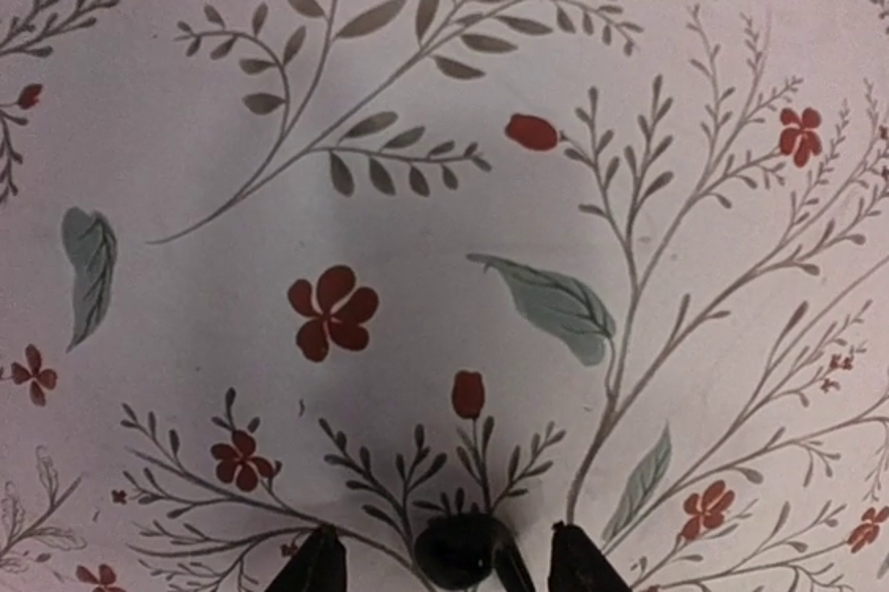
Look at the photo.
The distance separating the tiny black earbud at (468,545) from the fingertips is 1.0 centimetres.
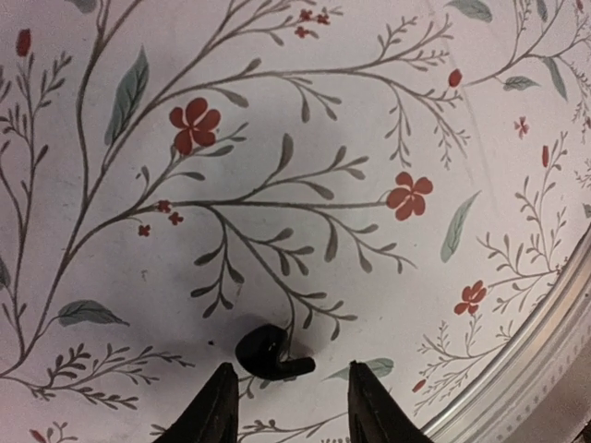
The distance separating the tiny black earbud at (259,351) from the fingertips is 1.6 centimetres.
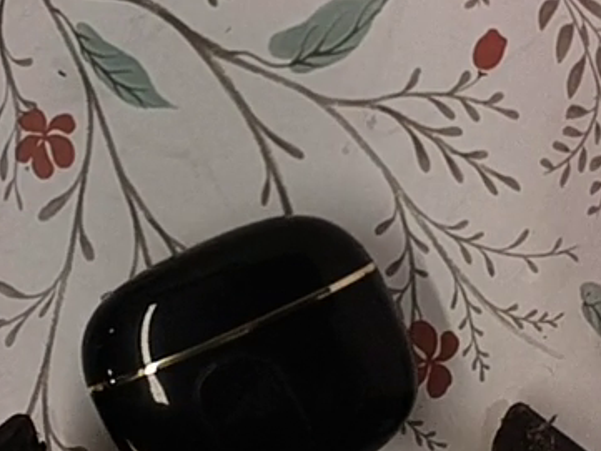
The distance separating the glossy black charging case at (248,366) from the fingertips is 2.6 centimetres.
